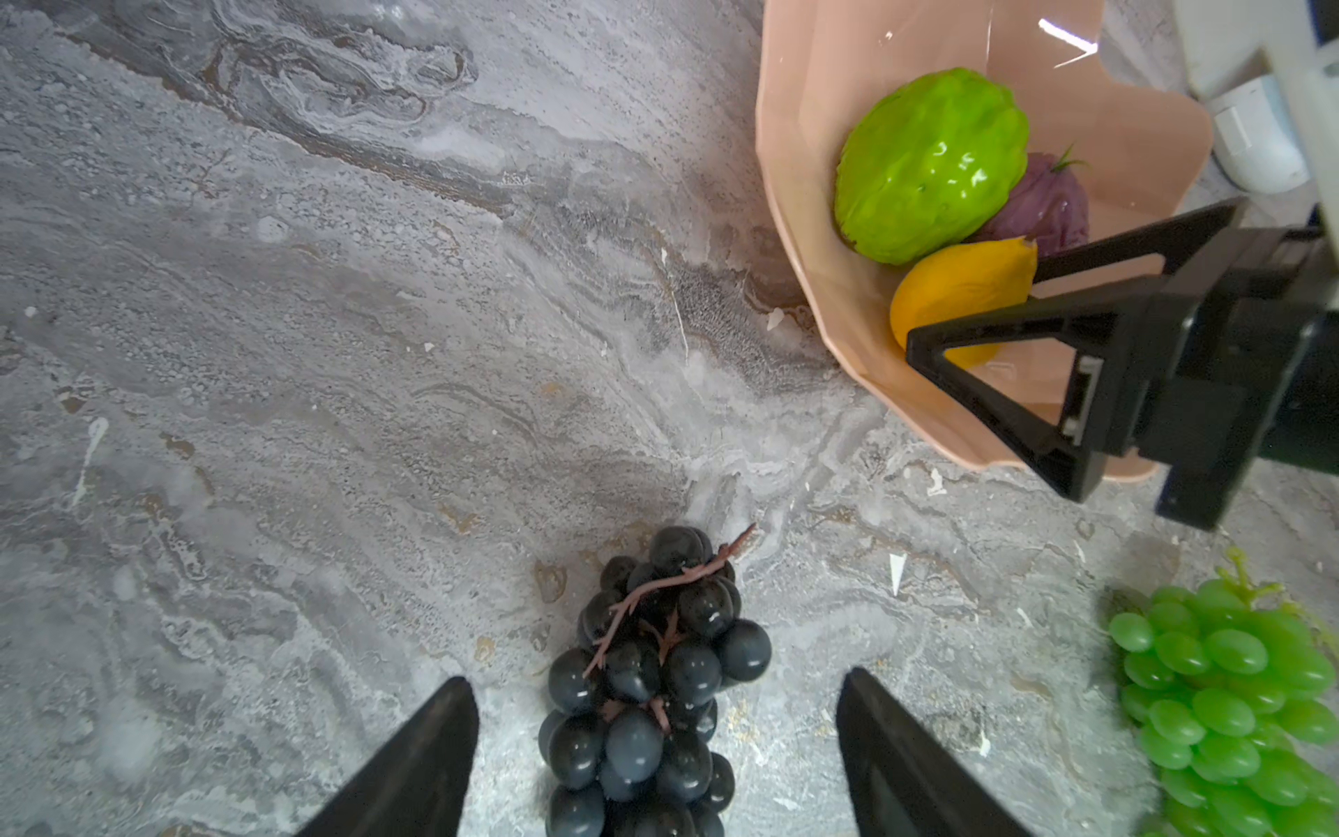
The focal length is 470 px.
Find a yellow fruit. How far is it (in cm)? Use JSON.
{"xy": [964, 280], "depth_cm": 20.3}
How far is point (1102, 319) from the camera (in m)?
0.140
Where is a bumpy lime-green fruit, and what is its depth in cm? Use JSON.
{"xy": [932, 164], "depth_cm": 18.8}
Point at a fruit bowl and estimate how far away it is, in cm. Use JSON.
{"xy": [844, 50], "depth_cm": 22.2}
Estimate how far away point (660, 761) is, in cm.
14.2
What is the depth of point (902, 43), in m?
0.238
